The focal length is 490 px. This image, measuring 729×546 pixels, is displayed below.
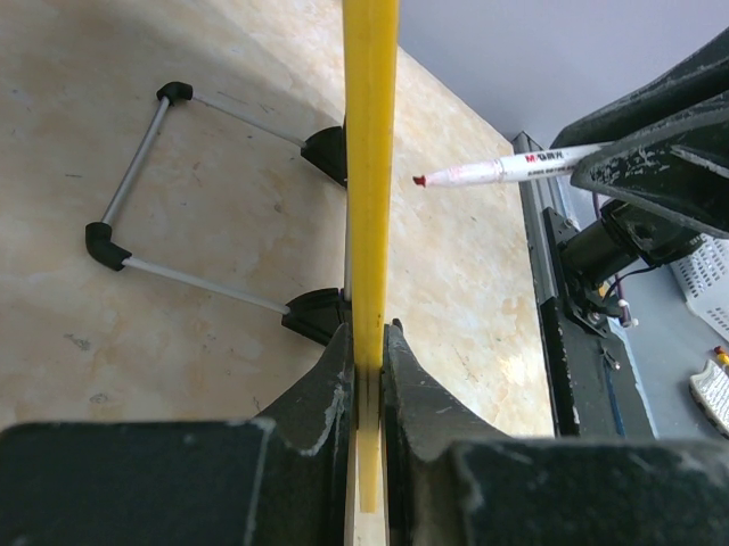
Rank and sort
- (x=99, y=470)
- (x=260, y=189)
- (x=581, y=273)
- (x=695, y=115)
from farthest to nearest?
(x=581, y=273)
(x=260, y=189)
(x=695, y=115)
(x=99, y=470)

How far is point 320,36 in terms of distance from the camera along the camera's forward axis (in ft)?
1.733

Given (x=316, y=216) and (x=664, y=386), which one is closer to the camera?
(x=316, y=216)

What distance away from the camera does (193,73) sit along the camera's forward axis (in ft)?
1.156

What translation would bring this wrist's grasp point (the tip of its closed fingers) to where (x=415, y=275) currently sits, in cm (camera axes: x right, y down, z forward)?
(3.8, -1.7, 22.9)

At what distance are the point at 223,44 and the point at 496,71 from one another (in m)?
0.485

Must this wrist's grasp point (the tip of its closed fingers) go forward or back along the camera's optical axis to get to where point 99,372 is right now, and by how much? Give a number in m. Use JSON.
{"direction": "forward", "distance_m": 0.051}

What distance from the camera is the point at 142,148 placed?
0.282 m

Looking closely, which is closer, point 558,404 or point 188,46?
point 188,46

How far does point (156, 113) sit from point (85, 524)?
32.0 centimetres

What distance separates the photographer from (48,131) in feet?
0.824

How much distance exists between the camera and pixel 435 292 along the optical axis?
0.383 meters

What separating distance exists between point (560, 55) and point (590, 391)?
1.703 feet

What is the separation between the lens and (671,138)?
17.3cm

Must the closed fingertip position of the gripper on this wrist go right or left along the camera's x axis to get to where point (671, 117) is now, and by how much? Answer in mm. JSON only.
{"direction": "right", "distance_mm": 106}

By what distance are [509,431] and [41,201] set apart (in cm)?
23.8

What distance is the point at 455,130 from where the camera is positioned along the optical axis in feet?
2.029

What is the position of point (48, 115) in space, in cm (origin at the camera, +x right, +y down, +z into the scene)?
(-16.5, -8.3, 25.7)

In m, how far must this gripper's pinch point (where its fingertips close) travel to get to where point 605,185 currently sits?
0.108

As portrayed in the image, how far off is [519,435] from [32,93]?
29.7 centimetres

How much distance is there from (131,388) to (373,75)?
7.39 inches

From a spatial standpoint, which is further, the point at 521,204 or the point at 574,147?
the point at 521,204

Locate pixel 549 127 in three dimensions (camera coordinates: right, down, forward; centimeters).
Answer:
(29.9, -23.5, 78.9)

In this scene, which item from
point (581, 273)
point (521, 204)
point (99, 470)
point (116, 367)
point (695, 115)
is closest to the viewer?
point (99, 470)

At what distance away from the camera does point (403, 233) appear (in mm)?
404

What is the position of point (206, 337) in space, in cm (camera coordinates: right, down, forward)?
(-7.7, 3.1, 24.0)

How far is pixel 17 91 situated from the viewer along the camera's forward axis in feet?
0.830
